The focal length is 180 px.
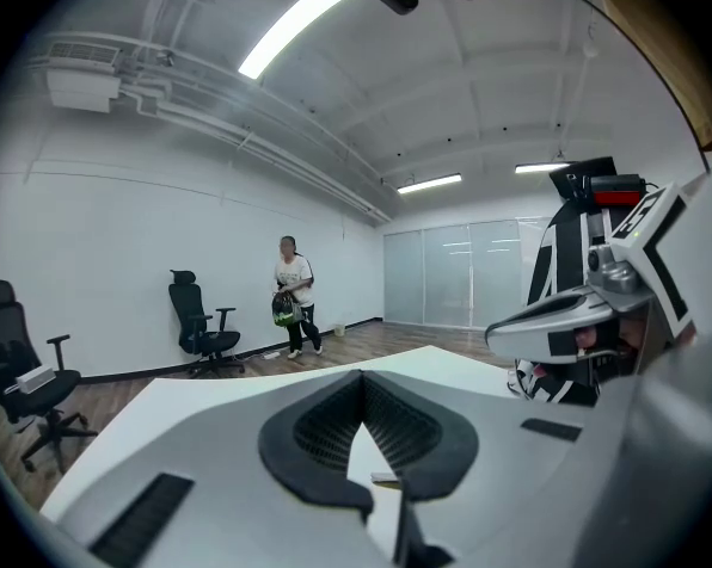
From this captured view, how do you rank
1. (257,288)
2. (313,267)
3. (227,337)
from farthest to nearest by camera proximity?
1. (313,267)
2. (257,288)
3. (227,337)

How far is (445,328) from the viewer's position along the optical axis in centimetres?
378.2

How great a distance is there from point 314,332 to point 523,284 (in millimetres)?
3984

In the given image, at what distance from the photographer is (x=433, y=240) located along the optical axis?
3.907m

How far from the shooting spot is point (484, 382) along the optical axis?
1.192ft

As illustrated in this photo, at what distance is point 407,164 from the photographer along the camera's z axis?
10.267ft

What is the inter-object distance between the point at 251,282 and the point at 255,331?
677 millimetres

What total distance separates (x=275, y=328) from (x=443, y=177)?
370.6 centimetres

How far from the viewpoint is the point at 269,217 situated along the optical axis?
7.810ft

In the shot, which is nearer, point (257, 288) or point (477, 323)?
point (257, 288)

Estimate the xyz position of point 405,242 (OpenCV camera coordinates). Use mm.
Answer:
(1224, -1026, 4304)

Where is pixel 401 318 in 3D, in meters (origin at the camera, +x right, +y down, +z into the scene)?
(1.164, 0.865, 4.428)

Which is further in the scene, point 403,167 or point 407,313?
point 407,313

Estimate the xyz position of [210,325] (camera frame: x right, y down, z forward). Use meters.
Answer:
(-1.730, 0.488, 1.783)

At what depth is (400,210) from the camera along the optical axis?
4346 millimetres

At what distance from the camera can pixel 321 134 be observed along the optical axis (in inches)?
95.55

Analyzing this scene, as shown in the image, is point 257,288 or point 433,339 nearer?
point 257,288

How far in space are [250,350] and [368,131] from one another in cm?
395.6

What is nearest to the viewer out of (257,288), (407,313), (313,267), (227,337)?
(227,337)

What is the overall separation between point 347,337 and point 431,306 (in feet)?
6.871

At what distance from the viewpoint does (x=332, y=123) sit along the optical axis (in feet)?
7.725

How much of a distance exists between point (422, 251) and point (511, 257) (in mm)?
1959

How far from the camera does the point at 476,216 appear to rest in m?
3.330
